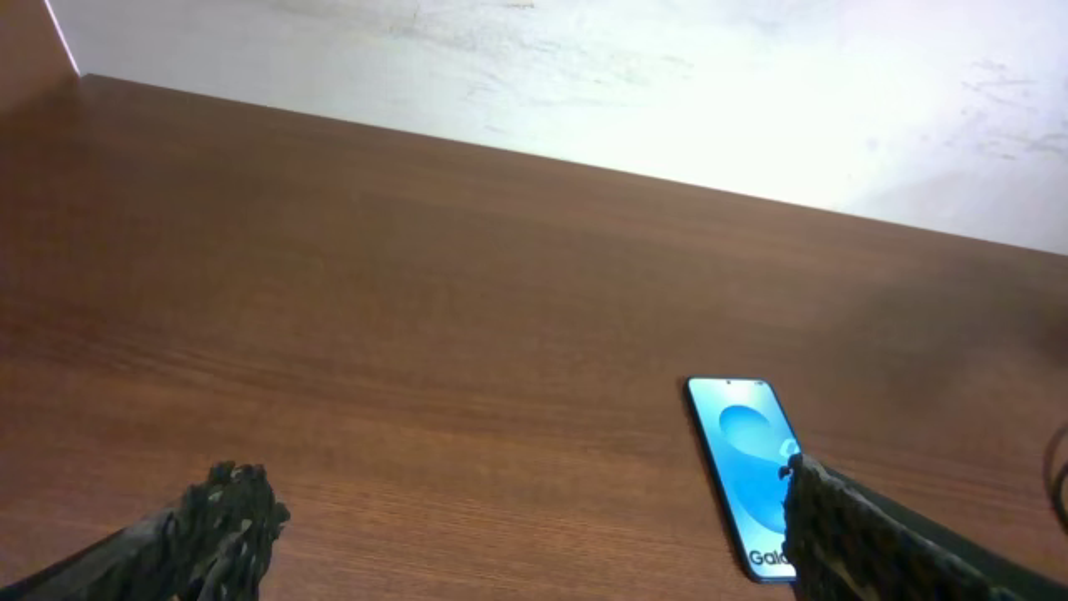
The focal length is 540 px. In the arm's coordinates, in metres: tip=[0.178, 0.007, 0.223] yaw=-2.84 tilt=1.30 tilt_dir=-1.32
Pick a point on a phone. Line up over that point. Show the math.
Phone: at (743, 426)
Spot straight below the gripper: below the picture
Gap right in the picture ≈ 0.203 m
Gap up in the picture ≈ 0.195 m
Picture right, in the arm's axes = (cos(yaw), sin(yaw)) = (cos(-2.84), sin(-2.84)) = (-0.955, -0.297)
Picture up, in the arm's axes = (-sin(yaw), cos(yaw)) = (0.297, -0.955)
Move = gap right × picture right + gap up × picture up = 0.203 × (-0.955, -0.297) + 0.195 × (0.297, -0.955) = (-0.136, -0.247) m
New position = tip + move = (0.178, 0.007) + (-0.136, -0.247) = (0.042, -0.240) m
Length of the move = √((-0.136)² + (-0.247)²) = 0.282 m
Already lined up (within 0.02 m)? 0.282 ≥ 0.02, so no
